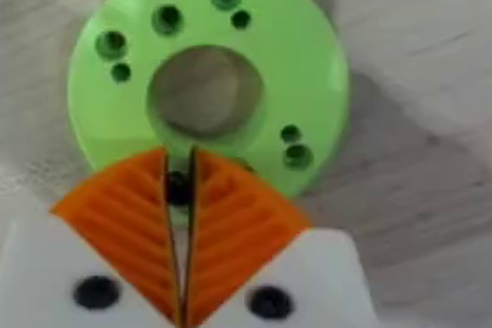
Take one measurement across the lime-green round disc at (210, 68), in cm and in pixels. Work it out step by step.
Actual size ≈ 8.9 cm
Edge pixels: (74, 49), (348, 89)
Size in the image = √((348 - 74)² + (89 - 49)²) = 277 px
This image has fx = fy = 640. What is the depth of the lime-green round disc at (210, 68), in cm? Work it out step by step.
Depth = focal length · actual size / size in the image = 640 · 8.9 / 277 = 20.6 cm
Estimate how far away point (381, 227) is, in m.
0.234
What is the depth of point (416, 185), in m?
0.227
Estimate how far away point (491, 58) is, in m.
0.209
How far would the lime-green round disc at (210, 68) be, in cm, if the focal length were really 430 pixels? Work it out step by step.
Depth = focal length · actual size / size in the image = 430 · 8.9 / 277 = 13.8 cm
